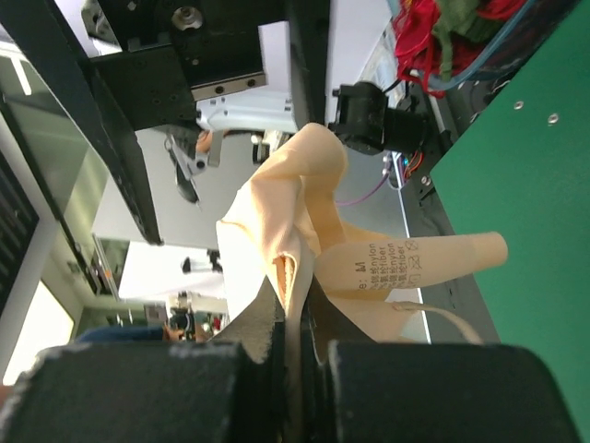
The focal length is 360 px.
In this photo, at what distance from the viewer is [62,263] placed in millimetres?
4466

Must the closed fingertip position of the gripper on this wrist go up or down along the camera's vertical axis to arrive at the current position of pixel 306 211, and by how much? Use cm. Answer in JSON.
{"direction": "up", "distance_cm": 2.5}

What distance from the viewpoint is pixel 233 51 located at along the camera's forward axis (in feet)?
0.680

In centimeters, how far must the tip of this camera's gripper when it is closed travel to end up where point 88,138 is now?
10.9

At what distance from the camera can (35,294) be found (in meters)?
3.796

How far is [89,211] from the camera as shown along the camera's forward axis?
410.1 cm

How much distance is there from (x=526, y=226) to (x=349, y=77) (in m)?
0.644

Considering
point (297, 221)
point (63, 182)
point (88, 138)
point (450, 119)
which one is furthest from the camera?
point (63, 182)

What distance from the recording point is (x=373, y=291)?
0.489 ft

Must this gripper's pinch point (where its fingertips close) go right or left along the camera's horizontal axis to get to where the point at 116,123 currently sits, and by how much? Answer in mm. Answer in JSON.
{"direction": "left", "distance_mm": 88}

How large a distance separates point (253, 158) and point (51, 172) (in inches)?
104.97

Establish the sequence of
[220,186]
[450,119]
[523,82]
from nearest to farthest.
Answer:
1. [523,82]
2. [450,119]
3. [220,186]

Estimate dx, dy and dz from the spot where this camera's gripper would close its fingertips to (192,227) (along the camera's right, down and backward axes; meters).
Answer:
(-0.750, -0.005, -2.399)

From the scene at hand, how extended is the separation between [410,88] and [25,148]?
398.0cm

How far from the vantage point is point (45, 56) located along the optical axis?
0.145 meters

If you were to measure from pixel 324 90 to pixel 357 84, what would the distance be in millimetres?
343

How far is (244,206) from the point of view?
12.4 cm

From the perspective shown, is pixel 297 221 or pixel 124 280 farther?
pixel 124 280

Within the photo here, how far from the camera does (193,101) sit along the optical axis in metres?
0.213

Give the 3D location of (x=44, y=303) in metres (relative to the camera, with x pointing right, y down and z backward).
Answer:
(-2.948, 0.901, -4.141)

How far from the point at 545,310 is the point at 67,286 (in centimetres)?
534.7

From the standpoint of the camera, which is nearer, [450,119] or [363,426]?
[363,426]

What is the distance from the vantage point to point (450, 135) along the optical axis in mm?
495

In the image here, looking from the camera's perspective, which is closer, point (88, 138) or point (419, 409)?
point (419, 409)

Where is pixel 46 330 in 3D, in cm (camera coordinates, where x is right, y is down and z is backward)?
(-294.6, 123.0, -416.7)

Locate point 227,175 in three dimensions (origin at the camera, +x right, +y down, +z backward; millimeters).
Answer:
(-502, -348, -2536)
